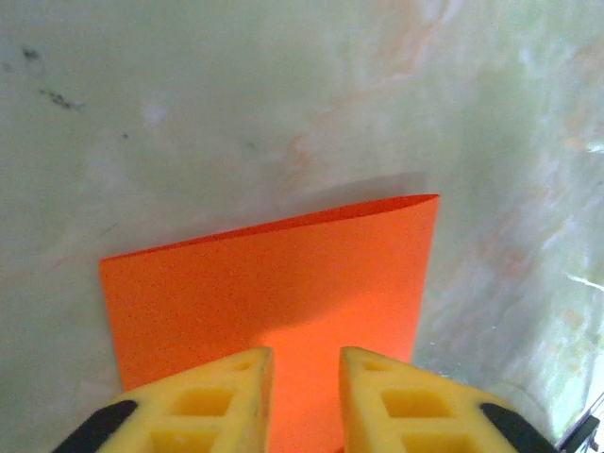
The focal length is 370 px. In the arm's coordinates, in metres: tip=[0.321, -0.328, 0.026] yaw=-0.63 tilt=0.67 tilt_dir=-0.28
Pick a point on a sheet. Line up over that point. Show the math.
Sheet: at (283, 283)
Going straight down, the gripper lands at: (284, 324)
Error right in the picture ≈ -0.001 m
Error up in the picture ≈ 0.013 m
Picture right, in the arm's axes = (cos(yaw), sin(yaw)) = (cos(-0.63), sin(-0.63)) = (0.808, -0.589)
Picture up, in the arm's axes = (-sin(yaw), cos(yaw)) = (0.589, 0.808)
Move = error right × picture right + error up × picture up = -0.001 × (0.808, -0.589) + 0.013 × (0.589, 0.808) = (0.007, 0.011) m
Goal = tip + move = (0.321, -0.328) + (0.007, 0.011) = (0.328, -0.317) m
Distance to move = √(0.007² + 0.011²) = 0.013 m
Lined up to begin with (within 0.02 m)? 0.013 < 0.02, so yes
